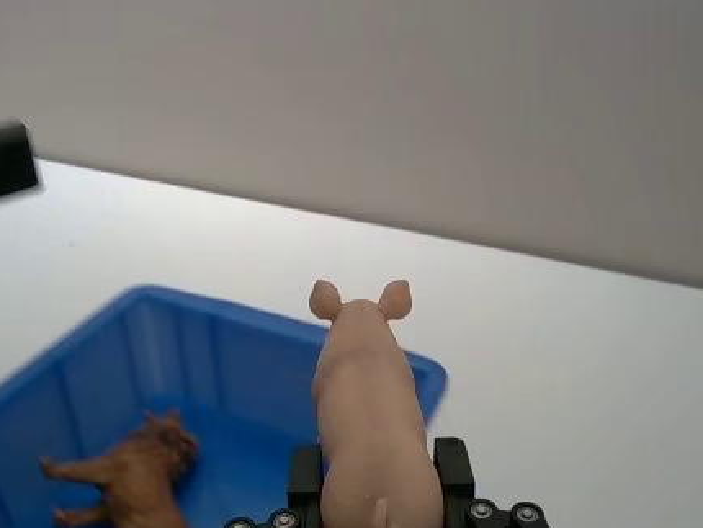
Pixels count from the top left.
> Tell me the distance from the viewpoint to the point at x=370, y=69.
52.4 cm
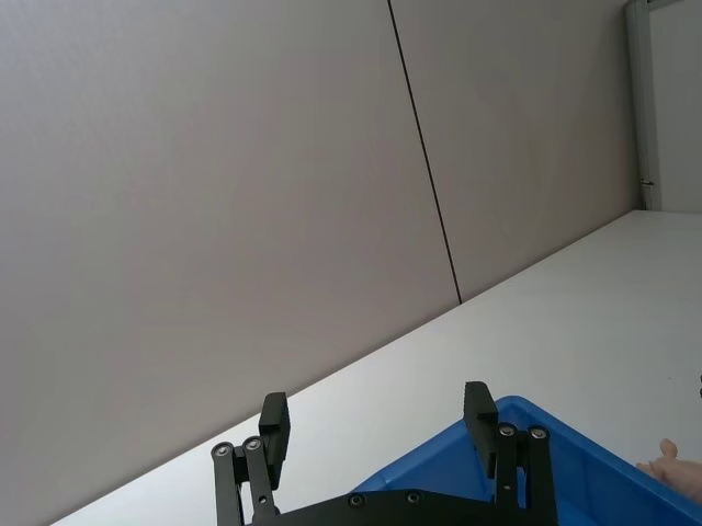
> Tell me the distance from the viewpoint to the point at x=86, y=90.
40.4 cm
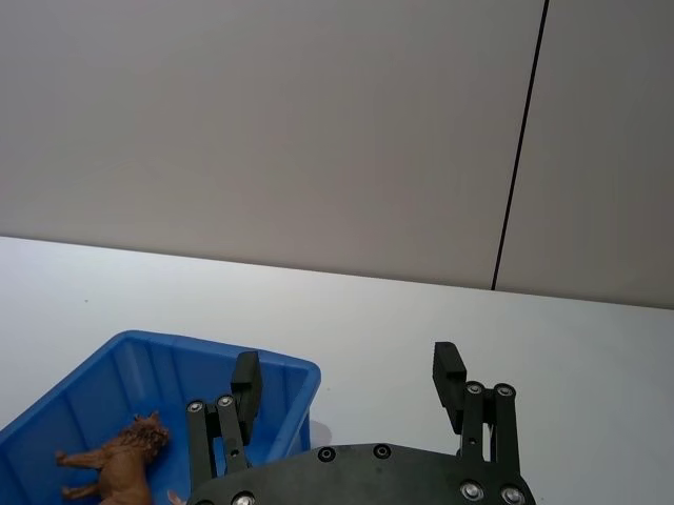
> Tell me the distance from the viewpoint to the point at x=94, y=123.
55.9 cm
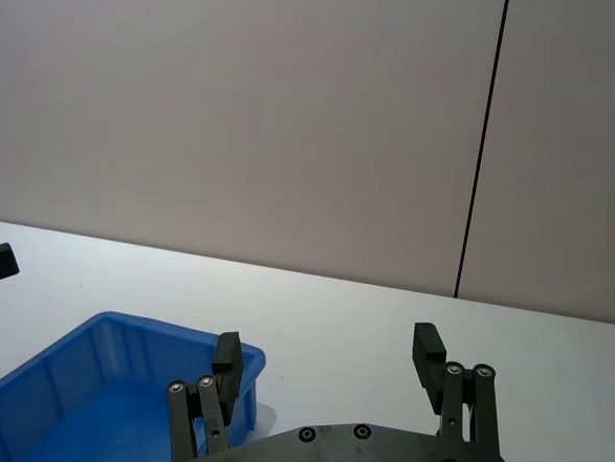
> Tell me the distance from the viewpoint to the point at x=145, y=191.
65.9 cm
